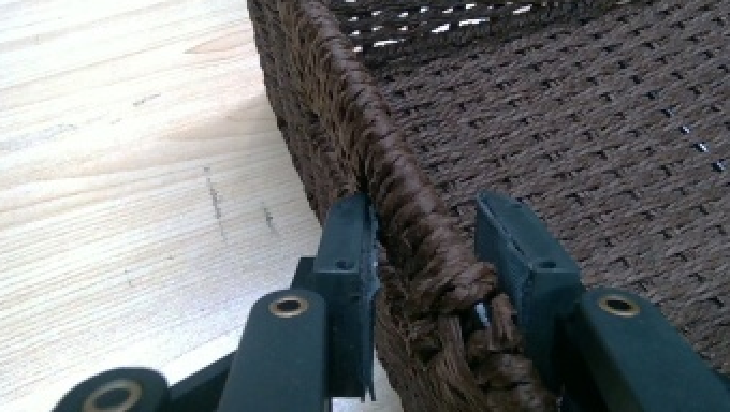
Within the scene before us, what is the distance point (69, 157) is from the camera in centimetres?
23.0

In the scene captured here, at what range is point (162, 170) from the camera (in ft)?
0.74

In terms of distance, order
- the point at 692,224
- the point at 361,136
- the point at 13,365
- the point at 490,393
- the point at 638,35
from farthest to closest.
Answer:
the point at 638,35 > the point at 692,224 > the point at 13,365 > the point at 361,136 > the point at 490,393

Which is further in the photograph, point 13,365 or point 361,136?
point 13,365

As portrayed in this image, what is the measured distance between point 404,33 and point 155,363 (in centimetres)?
19.4

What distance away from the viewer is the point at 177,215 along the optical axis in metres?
0.21

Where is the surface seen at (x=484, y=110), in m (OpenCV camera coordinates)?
(0.061, -0.049, 0.238)

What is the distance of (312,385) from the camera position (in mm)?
57

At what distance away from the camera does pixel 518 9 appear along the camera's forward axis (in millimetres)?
262

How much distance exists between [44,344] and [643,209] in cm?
26.3

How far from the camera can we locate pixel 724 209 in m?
0.21

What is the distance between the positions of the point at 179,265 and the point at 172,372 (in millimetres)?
45

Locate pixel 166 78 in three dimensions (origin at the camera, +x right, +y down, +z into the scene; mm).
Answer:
(-107, -69, 254)

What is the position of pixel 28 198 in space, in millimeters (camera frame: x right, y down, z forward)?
(-156, -4, 218)

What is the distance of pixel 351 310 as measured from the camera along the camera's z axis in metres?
0.08

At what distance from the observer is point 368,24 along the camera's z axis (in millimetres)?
233

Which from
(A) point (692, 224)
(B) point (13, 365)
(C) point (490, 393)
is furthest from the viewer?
(A) point (692, 224)

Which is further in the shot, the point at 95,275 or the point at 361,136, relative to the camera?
the point at 95,275

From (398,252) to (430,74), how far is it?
6.89 inches

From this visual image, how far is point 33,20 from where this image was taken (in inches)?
10.83

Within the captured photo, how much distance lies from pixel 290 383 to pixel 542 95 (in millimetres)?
228

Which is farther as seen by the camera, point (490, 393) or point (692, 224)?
point (692, 224)

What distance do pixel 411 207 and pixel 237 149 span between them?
0.16 meters
